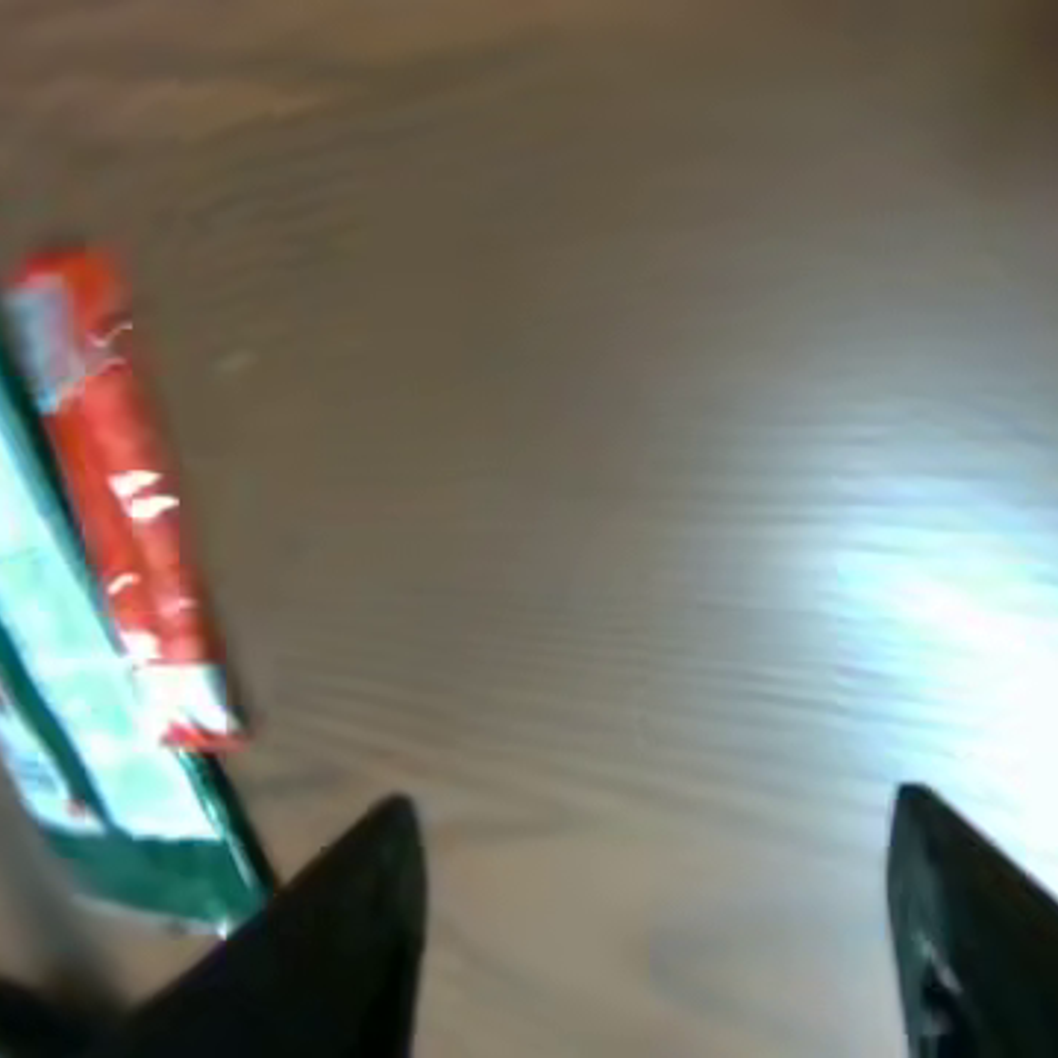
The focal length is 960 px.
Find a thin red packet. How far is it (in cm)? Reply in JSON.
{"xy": [72, 318], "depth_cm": 26.8}
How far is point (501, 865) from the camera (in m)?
0.27
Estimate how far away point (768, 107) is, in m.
0.16
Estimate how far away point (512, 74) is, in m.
0.18
